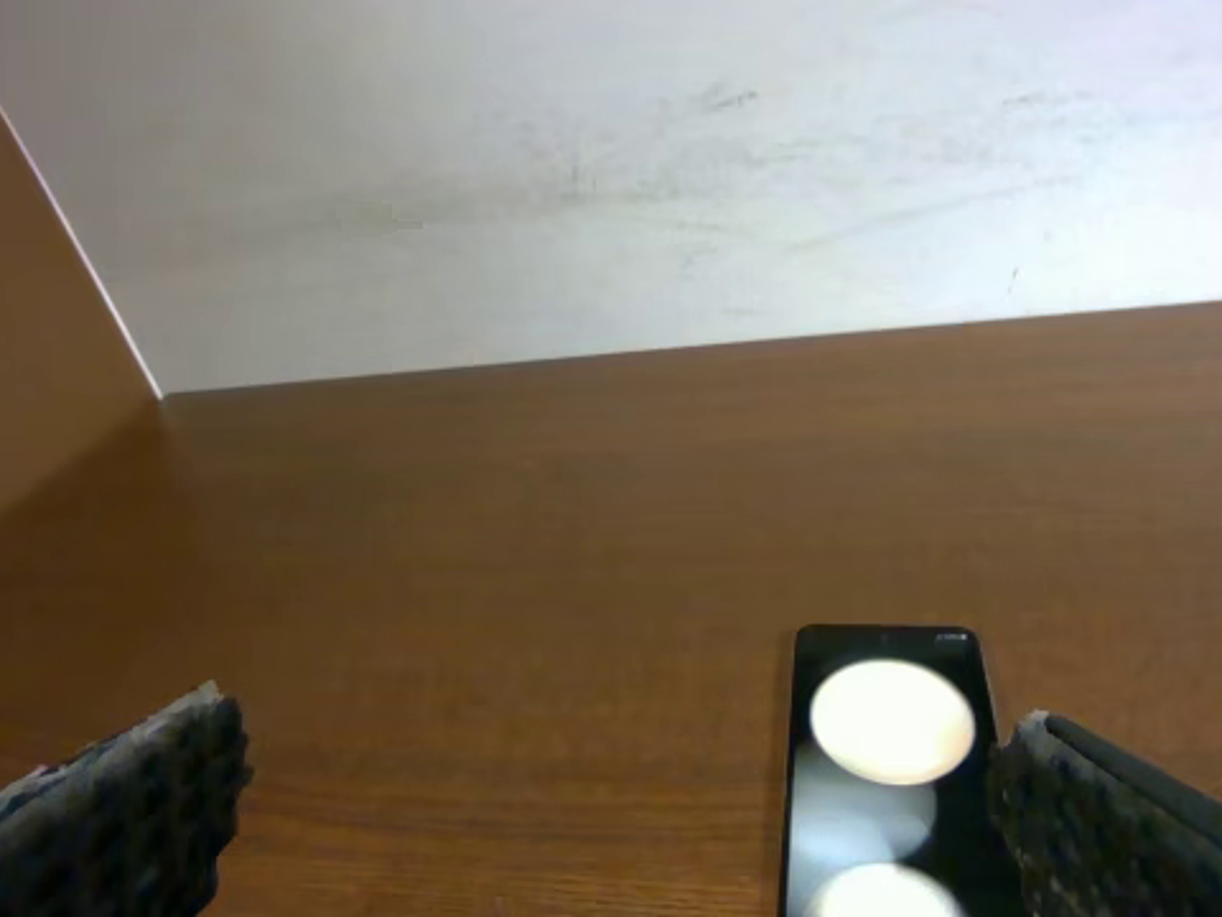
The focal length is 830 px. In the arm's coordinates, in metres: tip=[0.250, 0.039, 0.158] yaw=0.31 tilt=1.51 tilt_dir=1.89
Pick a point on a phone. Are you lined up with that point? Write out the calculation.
Phone: at (894, 844)
Where the gripper would land if it went straight down: below the picture
Offset right in the picture ≈ 0.054 m
Offset up in the picture ≈ 0.099 m
Picture right, in the arm's axes = (cos(yaw), sin(yaw)) = (cos(0.31), sin(0.31)) = (0.952, 0.305)
Picture up, in the arm's axes = (-sin(yaw), cos(yaw)) = (-0.305, 0.952)
Move = offset right × picture right + offset up × picture up = 0.054 × (0.952, 0.305) + 0.099 × (-0.305, 0.952) = (0.021, 0.111) m
Goal = tip + move = (0.250, 0.039) + (0.021, 0.111) = (0.271, 0.150) m
Distance to move = √(0.021² + 0.111²) = 0.113 m
Lined up (within 0.02 m)? 0.113 ≥ 0.02, so no
